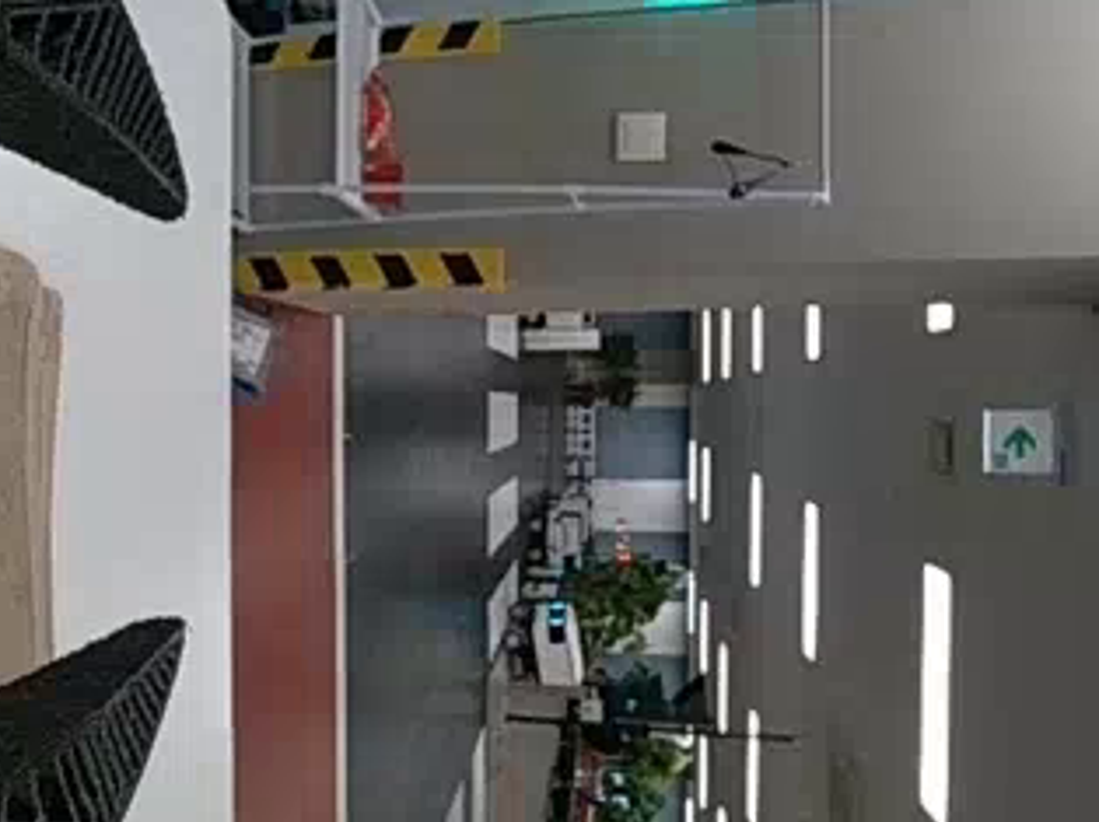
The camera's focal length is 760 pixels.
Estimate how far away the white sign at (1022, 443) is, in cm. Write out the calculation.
Physical size ≈ 22.4 cm
Endpoints: (1022, 411), (1022, 473)
Size in pixels = 473 - 411 = 62 px
Depth = focal length · physical size / size in pixels = 760 · 22.4 / 62 = 274.6 cm
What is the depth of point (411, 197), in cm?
203.4
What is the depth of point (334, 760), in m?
3.032
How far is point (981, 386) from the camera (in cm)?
330.9
